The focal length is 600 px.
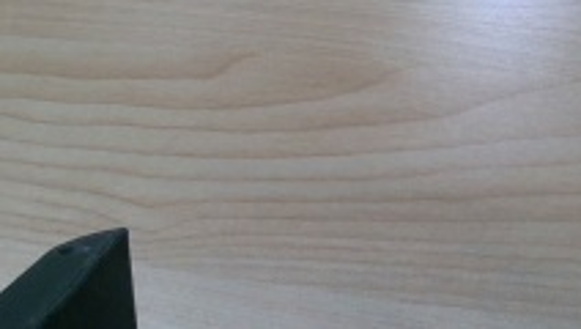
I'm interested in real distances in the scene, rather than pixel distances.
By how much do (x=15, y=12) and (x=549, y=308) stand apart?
21.8 cm

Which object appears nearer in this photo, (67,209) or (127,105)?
(67,209)

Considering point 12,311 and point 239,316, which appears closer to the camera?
point 12,311

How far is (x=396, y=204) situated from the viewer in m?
0.163

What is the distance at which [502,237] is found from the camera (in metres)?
0.153

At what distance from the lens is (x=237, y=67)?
20.7cm

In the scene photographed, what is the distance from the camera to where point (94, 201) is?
175 mm

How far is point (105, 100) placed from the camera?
20.3cm

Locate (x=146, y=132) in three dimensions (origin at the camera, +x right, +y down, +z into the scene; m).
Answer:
(-0.045, -0.009, 0.191)

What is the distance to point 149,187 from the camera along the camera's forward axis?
177 mm

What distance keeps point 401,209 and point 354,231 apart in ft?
0.047

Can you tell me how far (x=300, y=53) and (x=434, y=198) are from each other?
7.4 cm

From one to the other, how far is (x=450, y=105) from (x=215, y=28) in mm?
90

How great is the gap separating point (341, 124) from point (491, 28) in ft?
0.218

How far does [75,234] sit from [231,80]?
71mm

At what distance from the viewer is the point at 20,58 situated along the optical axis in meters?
0.222

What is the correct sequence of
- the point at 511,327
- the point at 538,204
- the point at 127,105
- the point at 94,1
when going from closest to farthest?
the point at 511,327 < the point at 538,204 < the point at 127,105 < the point at 94,1

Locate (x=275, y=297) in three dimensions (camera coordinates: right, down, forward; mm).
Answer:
(-4, 34, 149)

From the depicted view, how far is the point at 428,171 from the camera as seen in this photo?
0.556 feet

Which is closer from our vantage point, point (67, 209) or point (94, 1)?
point (67, 209)

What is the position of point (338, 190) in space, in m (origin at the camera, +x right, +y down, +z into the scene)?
(0.014, 0.008, 0.168)

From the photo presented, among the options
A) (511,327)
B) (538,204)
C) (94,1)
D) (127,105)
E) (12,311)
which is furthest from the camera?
(94,1)

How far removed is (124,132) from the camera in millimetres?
192
